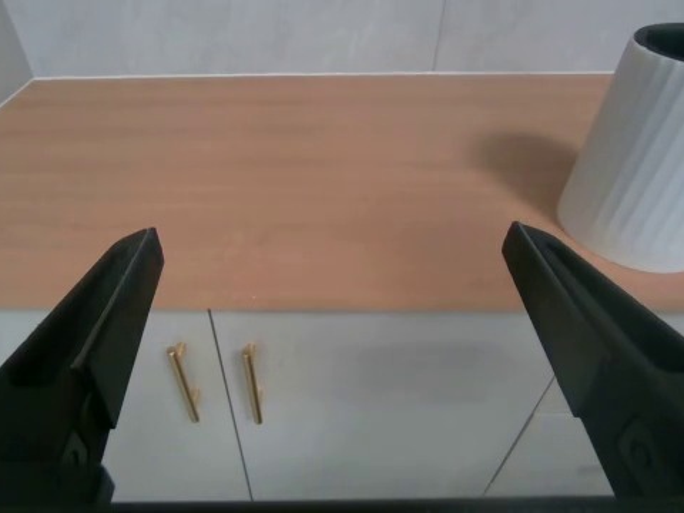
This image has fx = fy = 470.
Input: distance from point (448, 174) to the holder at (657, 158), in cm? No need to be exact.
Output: approximately 24 cm
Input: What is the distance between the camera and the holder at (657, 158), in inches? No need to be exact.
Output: approximately 17 in
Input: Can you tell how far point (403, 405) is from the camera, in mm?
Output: approximately 613 mm
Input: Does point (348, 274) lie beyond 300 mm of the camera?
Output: yes
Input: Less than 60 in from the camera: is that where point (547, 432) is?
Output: yes
